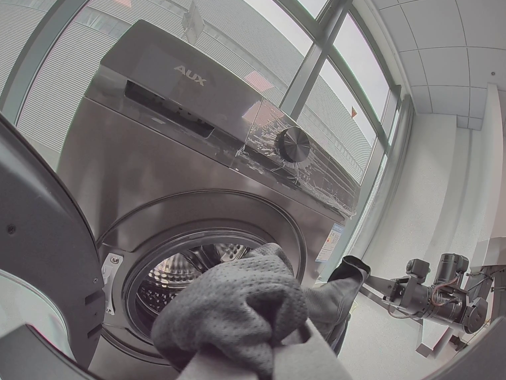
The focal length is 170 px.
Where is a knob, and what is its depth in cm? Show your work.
Location: (292, 142)
Opposite edges: (287, 128), (299, 161)
Size in the image = √((299 - 287)² + (161 - 128)²) = 35 px
Physical size ≈ 5.7 cm
Depth = focal length × physical size / size in the image = 170 × 5.7 / 35 = 27.7 cm
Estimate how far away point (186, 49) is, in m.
0.168
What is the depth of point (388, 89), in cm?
186.2
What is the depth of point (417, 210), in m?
1.739
